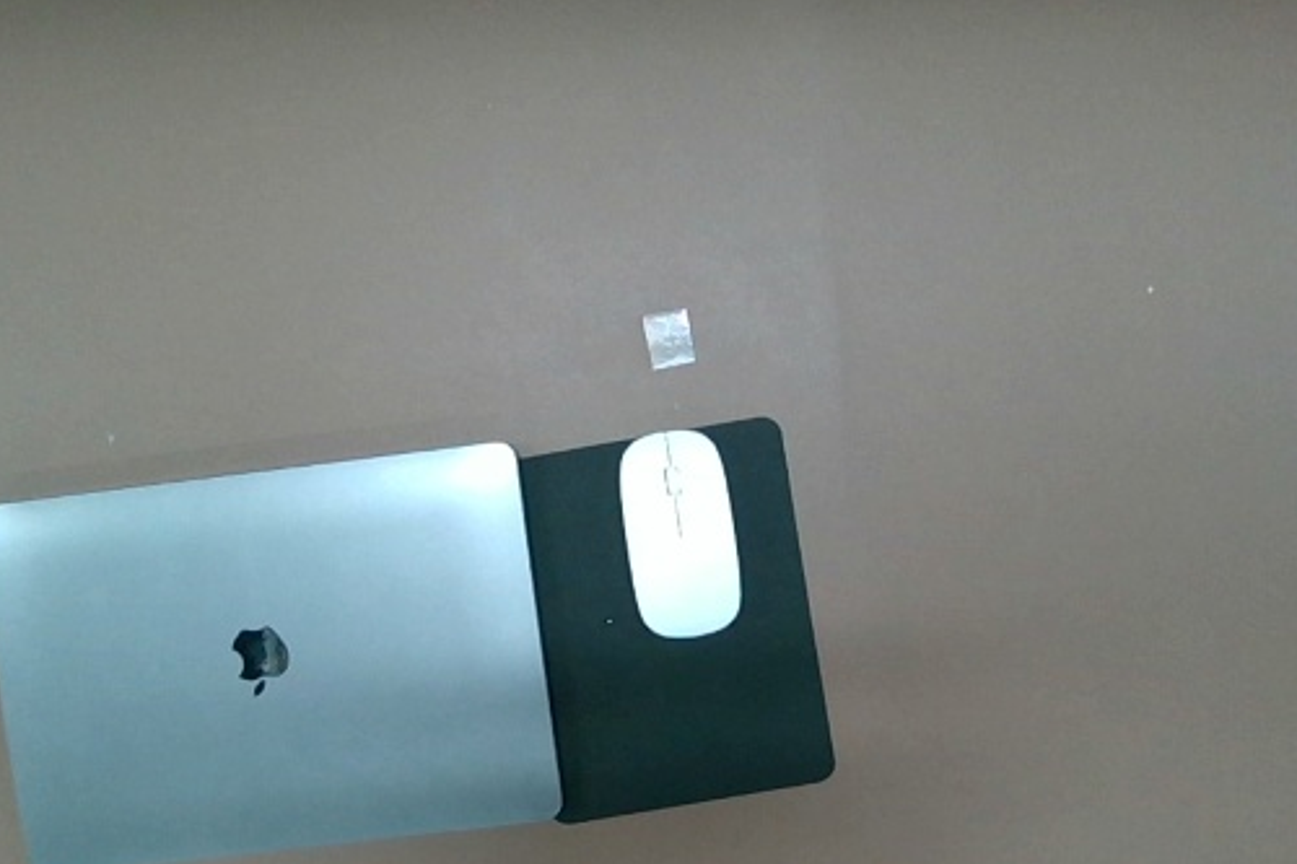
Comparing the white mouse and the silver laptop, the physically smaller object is the white mouse.
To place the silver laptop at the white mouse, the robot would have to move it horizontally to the right in the image.
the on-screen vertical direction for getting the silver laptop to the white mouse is up
